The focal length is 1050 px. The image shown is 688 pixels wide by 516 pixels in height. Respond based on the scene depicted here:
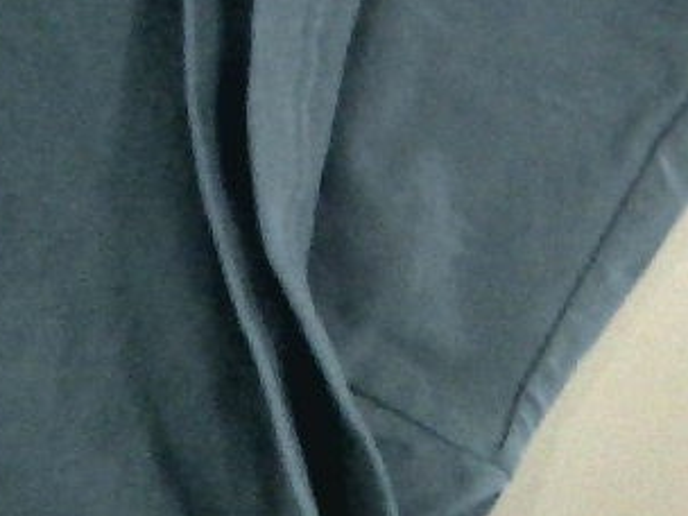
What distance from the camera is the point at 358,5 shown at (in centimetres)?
18.6

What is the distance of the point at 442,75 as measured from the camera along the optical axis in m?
0.192

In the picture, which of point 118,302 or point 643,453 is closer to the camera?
point 118,302

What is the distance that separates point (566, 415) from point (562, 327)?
0.020 meters

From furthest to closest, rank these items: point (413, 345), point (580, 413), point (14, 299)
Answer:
point (580, 413) → point (413, 345) → point (14, 299)

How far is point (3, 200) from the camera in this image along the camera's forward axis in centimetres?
16.2

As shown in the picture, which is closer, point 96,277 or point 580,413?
point 96,277

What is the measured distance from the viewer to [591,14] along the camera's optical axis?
0.202 metres

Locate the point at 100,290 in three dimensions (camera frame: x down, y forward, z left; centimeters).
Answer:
(0.5, 16.6, 3.9)

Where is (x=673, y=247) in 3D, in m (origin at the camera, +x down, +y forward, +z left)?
(-0.002, 0.212, -0.065)

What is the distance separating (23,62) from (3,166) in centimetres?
1.7

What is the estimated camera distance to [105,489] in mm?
161

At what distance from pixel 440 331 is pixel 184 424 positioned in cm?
4.9

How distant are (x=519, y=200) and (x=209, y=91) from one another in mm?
62

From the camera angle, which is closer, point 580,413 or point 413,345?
point 413,345

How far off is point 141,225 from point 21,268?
0.066ft

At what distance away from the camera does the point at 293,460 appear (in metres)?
0.164

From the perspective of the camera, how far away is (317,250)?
182 millimetres

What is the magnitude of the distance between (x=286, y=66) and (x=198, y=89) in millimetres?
15

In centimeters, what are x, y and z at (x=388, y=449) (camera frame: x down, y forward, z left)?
(3.3, 18.3, -0.8)

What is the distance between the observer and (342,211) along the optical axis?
0.600 feet

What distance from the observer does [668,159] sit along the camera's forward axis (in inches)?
8.02

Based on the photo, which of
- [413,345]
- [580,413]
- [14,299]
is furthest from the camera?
[580,413]
